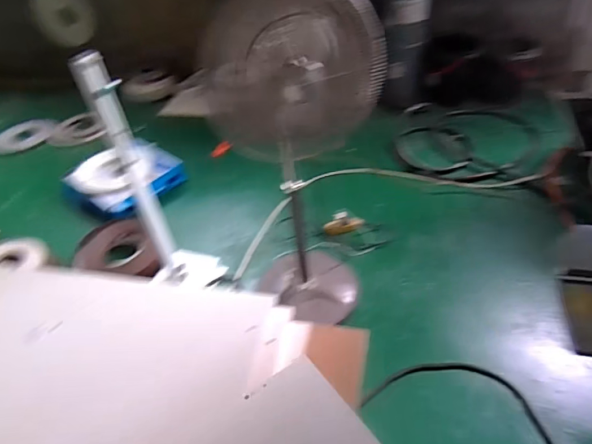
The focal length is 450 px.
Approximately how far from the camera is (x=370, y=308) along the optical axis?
6.115 feet

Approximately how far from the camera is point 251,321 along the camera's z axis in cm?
86.0

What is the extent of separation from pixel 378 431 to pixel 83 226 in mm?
1809

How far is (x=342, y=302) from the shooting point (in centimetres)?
178.7

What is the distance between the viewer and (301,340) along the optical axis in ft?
2.884

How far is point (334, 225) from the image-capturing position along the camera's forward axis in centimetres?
210.7

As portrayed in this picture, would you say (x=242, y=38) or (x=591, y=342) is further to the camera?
(x=591, y=342)

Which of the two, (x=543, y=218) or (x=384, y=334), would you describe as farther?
(x=543, y=218)

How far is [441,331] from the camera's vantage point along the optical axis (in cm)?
178.8

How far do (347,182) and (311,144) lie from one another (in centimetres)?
62.3

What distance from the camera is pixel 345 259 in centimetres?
202.1

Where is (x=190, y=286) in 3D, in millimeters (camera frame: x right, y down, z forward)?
(-434, 265, 1891)

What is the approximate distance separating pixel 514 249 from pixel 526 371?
59.1cm

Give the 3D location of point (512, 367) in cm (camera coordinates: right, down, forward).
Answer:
(79.2, 52.9, 160.7)

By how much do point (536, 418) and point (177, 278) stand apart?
4.611 ft

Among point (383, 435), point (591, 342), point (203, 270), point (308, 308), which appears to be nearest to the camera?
point (591, 342)

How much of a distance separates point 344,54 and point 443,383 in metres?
1.120

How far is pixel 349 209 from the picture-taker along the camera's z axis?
211.5cm

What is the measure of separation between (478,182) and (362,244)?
72.7 centimetres

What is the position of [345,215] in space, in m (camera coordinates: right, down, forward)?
(0.240, -0.033, 2.111)

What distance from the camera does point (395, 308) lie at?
1858 mm

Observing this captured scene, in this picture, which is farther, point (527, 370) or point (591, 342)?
point (527, 370)

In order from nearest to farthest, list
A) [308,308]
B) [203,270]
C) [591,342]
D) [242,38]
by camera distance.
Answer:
[242,38] < [591,342] < [308,308] < [203,270]
